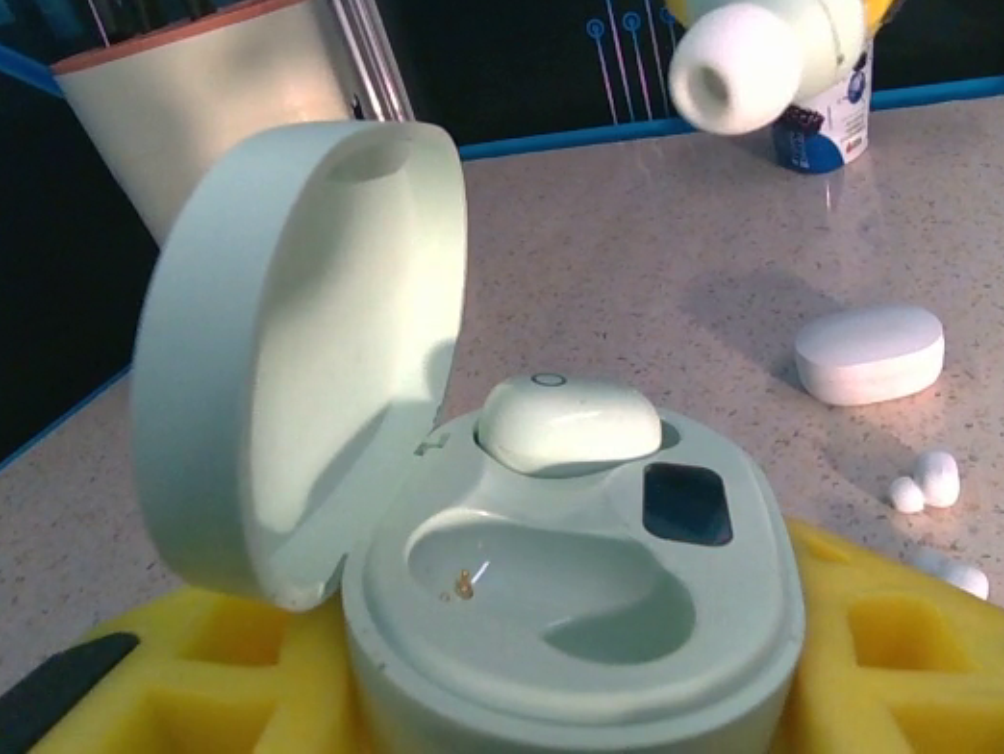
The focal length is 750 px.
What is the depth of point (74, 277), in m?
0.531
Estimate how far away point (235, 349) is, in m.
0.048
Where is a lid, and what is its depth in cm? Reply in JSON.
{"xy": [299, 351], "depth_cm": 7.2}
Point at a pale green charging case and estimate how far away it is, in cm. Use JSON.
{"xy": [577, 581], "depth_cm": 6.6}
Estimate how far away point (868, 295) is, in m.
0.378
